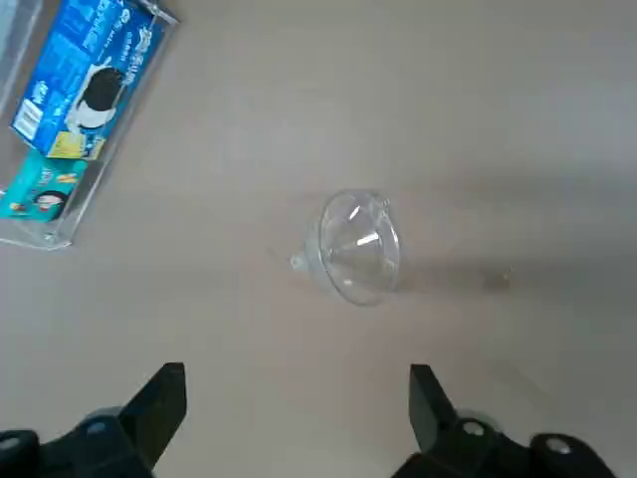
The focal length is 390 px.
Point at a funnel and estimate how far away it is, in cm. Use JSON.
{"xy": [350, 254], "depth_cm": 42.1}
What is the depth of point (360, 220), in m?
0.412
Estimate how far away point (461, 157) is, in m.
0.380
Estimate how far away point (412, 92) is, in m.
0.377
